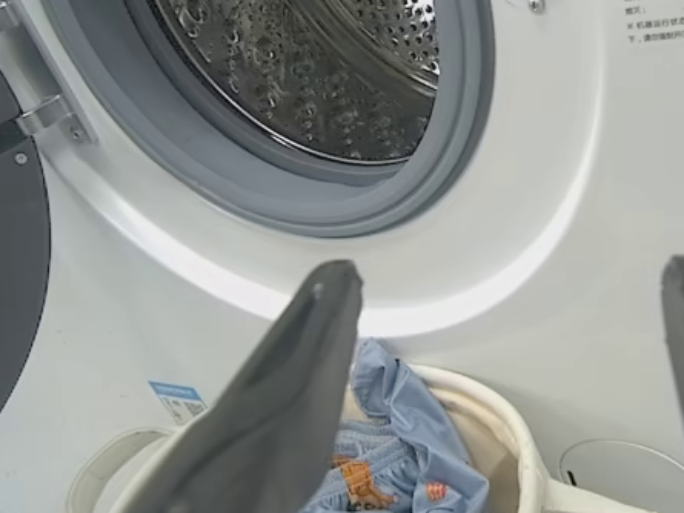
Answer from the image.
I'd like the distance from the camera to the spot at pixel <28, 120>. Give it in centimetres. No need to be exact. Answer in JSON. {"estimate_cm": 61}
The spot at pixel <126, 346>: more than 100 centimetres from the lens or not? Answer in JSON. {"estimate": false}
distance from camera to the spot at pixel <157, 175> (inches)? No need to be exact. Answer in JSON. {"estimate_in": 25}
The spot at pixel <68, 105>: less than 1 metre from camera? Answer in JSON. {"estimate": true}
